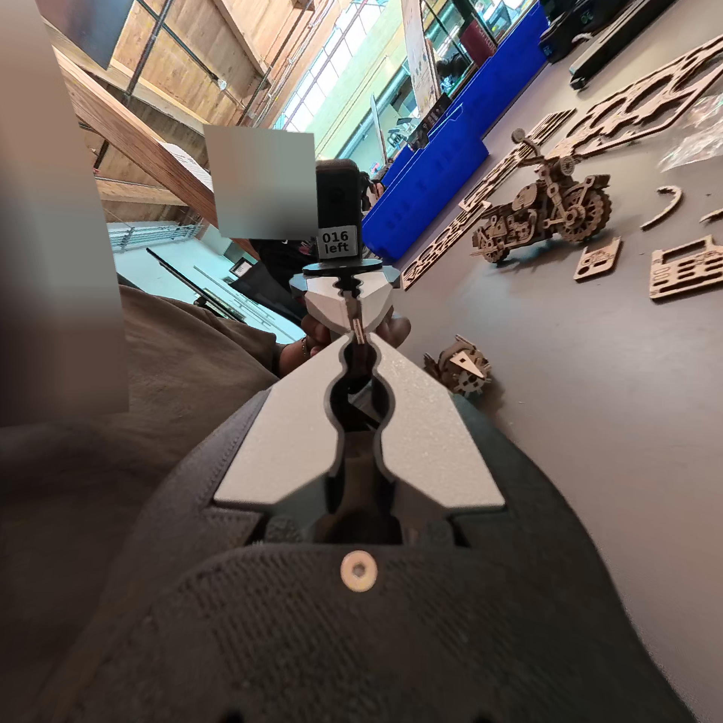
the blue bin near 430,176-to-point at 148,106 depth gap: 290.3 cm
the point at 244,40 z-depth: 387.1 cm
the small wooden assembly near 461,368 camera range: 19.9 cm
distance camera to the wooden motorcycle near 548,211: 23.8 cm
